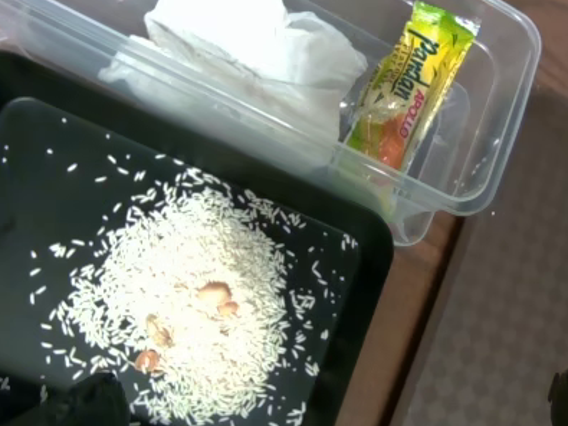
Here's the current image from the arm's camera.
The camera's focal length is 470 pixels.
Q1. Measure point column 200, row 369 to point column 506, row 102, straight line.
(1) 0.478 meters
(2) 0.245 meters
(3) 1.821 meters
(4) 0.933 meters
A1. 2

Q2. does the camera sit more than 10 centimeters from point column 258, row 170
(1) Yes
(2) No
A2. 1

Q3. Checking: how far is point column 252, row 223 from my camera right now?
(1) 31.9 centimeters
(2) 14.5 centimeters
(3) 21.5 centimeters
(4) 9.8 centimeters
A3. 1

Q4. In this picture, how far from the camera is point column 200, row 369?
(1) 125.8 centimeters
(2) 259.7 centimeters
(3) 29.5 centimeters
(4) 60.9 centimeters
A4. 3

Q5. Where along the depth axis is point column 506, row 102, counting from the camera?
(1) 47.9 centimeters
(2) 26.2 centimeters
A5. 2

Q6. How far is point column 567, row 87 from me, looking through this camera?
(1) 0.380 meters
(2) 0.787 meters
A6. 1

